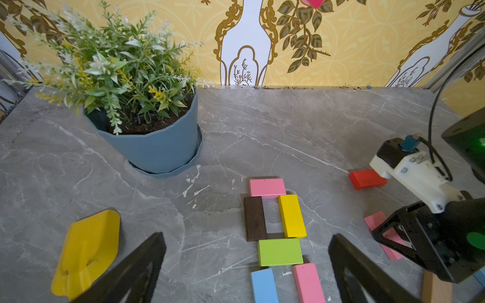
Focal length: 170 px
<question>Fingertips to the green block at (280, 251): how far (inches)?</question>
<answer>6.8 inches</answer>
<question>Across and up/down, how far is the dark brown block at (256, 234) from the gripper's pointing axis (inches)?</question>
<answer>right 0.7 inches, down 5.1 inches</answer>
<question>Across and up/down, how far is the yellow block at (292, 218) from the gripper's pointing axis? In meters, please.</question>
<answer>right 0.075 meters, down 0.124 meters</answer>
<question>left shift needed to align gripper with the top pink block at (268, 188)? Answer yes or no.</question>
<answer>no</answer>
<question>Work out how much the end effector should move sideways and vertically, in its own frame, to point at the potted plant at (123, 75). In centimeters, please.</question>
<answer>left 11.7 centimeters, up 7.2 centimeters</answer>
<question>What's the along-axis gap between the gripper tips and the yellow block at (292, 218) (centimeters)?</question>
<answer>12.5 centimeters</answer>
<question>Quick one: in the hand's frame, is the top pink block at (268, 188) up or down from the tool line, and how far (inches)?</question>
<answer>down 4.0 inches</answer>
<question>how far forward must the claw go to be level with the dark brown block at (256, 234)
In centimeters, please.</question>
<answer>10.3 centimeters</answer>
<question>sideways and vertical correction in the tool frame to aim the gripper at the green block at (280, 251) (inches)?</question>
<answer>right 2.0 inches, down 5.6 inches</answer>
